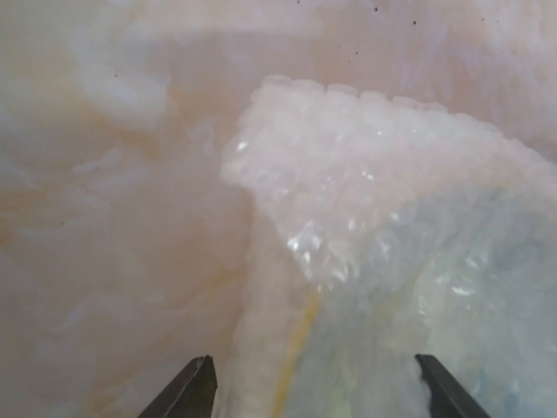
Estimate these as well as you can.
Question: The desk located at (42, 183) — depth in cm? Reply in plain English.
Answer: Somewhere near 8.6 centimetres.

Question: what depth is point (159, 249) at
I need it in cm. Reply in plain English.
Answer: 9.8 centimetres, roughly.

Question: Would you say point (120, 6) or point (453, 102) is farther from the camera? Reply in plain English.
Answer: Probably point (453, 102).

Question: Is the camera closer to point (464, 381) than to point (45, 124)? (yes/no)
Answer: No

